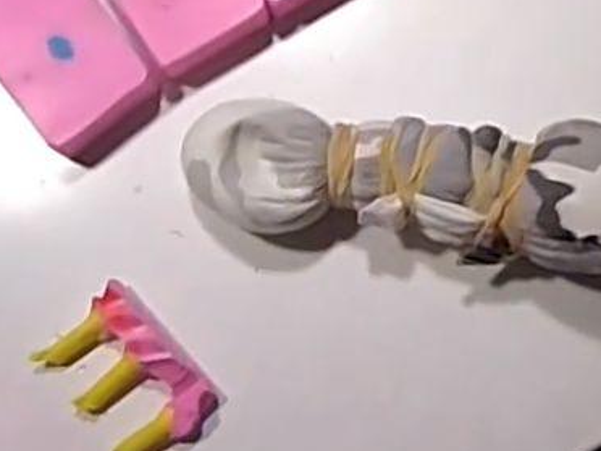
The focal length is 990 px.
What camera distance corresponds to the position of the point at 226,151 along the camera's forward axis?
33.6cm

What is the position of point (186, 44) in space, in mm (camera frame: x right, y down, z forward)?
(-40, -64, 354)

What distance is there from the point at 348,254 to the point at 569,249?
81mm

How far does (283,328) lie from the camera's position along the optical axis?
0.355m

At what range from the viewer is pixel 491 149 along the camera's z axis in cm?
32.0

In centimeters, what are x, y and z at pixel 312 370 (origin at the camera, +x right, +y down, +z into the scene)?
(0.4, 5.2, 35.4)

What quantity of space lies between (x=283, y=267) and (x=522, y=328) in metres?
0.087

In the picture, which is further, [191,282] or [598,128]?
[191,282]

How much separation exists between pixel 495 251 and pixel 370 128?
58 millimetres

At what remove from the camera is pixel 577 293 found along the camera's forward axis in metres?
0.345

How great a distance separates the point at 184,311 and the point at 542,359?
12.8cm

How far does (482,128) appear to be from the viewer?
0.327 meters

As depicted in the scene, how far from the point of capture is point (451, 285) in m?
0.350

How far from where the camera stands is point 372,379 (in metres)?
0.351

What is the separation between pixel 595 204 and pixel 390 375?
96 millimetres

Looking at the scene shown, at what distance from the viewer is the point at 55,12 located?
1.161 feet

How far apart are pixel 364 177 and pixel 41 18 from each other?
0.128 m

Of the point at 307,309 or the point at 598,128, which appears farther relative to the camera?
the point at 307,309

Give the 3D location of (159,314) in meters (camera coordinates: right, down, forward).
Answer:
(-0.051, 0.032, 0.359)

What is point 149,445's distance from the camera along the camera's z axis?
0.348m

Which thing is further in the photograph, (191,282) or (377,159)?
(191,282)
